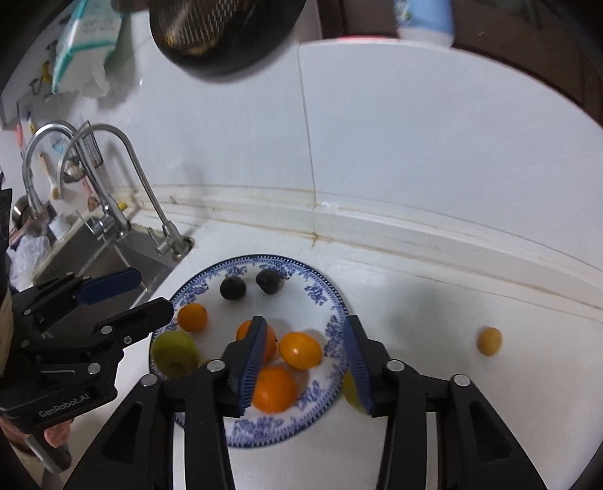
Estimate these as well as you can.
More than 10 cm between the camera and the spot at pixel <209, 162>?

yes

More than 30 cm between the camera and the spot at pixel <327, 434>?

no

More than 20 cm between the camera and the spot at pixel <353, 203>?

yes

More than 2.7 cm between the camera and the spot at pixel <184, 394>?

yes

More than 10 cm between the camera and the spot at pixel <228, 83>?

yes

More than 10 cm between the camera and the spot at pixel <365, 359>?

no

